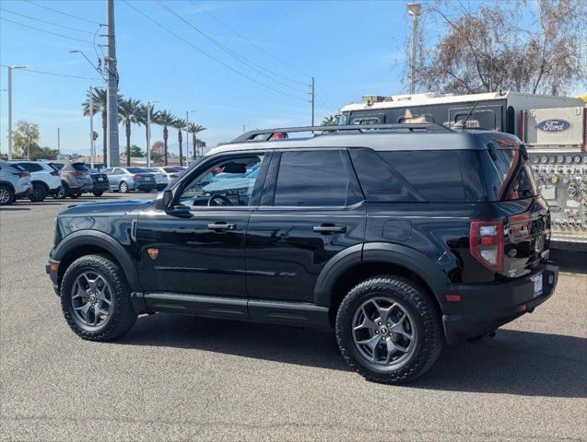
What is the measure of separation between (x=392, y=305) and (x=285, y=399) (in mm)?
1058

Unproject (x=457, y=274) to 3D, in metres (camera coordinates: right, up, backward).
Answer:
(1.17, -0.38, -4.58)

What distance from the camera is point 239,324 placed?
22.1 ft

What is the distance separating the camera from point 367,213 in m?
4.93

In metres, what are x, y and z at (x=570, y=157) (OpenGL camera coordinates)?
(3.75, 0.87, -8.70)

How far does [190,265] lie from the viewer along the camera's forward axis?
5566 mm

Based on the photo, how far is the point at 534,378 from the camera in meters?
5.04

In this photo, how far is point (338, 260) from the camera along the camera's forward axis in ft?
16.2

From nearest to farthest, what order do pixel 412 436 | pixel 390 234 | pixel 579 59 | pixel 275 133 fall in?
pixel 412 436, pixel 390 234, pixel 275 133, pixel 579 59

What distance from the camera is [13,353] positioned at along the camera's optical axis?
18.6ft

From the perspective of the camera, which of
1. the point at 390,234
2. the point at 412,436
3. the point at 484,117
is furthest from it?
the point at 484,117

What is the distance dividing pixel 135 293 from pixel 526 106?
288 inches

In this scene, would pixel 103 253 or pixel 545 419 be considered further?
pixel 103 253

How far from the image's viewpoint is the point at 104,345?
234 inches

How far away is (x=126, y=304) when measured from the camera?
19.4ft

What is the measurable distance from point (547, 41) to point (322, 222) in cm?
1488

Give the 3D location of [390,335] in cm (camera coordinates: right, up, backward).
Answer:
(73, -87, -488)

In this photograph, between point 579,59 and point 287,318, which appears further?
point 579,59

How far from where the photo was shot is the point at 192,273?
5.57 m

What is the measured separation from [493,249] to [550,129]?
5.24m

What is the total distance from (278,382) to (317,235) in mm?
1180

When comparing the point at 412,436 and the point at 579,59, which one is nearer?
the point at 412,436

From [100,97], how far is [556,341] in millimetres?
66156
